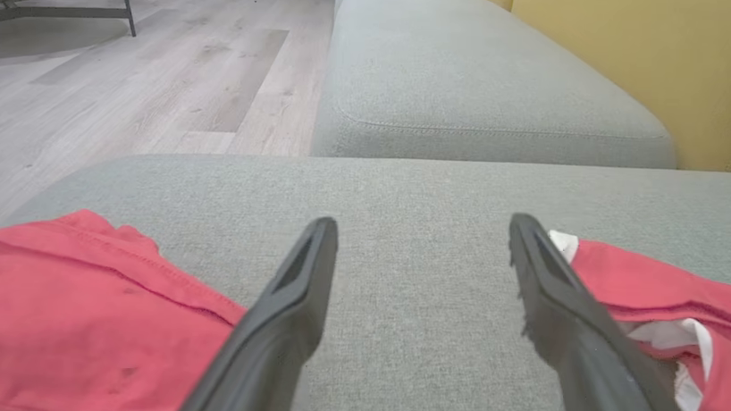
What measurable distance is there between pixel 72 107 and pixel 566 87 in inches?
54.29

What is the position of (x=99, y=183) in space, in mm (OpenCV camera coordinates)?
(-225, -19, 397)

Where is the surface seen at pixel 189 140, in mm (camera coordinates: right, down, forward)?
(-471, -176, 1234)

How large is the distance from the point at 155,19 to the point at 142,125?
1.309m

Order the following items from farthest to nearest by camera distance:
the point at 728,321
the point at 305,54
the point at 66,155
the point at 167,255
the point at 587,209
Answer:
1. the point at 305,54
2. the point at 66,155
3. the point at 587,209
4. the point at 167,255
5. the point at 728,321

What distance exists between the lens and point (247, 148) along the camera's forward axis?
1.213 m

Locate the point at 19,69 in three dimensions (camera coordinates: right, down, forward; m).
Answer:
(-1.195, -0.474, 1.605)

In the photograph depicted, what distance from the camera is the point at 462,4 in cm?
124.8

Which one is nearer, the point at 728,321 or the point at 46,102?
the point at 728,321

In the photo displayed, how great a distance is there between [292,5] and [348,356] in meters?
2.934

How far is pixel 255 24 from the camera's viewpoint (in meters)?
2.335

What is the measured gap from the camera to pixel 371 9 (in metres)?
1.106

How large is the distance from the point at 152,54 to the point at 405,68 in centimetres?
148.4

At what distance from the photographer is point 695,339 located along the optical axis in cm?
19.2

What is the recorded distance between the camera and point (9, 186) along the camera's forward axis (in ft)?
3.374

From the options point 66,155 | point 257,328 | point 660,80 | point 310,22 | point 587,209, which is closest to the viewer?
point 257,328

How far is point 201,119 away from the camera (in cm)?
135.0

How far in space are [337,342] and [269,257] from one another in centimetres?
8.5

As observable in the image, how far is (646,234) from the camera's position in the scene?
0.319 m

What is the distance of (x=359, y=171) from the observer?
41.3 centimetres

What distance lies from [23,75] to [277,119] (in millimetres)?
921

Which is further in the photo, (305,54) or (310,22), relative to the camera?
(310,22)
